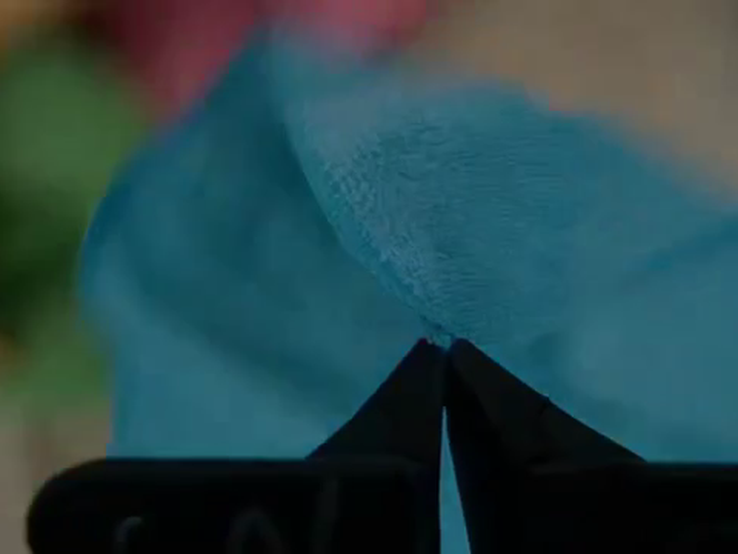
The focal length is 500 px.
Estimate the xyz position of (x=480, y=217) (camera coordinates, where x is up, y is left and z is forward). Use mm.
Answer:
(21, -40, 177)

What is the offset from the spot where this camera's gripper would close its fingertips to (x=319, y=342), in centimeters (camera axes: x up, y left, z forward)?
(-0.3, 3.5, 6.9)

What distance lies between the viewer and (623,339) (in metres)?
0.19

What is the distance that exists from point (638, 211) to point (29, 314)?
0.22m

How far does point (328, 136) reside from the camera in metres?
0.17

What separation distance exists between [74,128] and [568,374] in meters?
0.18

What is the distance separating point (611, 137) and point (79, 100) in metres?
0.20

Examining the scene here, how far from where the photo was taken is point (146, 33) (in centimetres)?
16.1

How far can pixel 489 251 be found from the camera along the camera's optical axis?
6.97 inches

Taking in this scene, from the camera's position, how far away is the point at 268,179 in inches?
7.02

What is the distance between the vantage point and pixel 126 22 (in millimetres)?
158

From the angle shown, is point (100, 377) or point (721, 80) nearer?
point (100, 377)

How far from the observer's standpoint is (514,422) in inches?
2.62

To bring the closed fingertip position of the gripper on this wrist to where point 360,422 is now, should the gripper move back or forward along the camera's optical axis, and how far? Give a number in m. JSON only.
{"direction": "back", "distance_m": 0.041}

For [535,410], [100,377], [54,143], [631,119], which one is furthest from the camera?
[631,119]

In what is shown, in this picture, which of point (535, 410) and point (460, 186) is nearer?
point (535, 410)

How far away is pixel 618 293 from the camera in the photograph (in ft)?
0.62

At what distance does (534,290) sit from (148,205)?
5.41 inches

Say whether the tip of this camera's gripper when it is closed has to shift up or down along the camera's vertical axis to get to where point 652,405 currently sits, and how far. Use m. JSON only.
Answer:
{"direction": "down", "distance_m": 0.030}

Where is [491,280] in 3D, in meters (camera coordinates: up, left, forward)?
(-0.001, -0.044, 0.177)

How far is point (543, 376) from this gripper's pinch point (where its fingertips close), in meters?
0.09

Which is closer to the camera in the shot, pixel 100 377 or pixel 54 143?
pixel 54 143

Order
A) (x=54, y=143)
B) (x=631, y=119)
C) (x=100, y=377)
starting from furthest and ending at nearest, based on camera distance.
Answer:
(x=631, y=119) → (x=100, y=377) → (x=54, y=143)

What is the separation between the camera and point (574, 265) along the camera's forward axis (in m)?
0.18

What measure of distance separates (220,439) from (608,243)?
0.16 m

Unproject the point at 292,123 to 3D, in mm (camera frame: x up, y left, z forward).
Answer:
(53, 26, 176)

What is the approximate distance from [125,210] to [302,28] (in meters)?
0.09
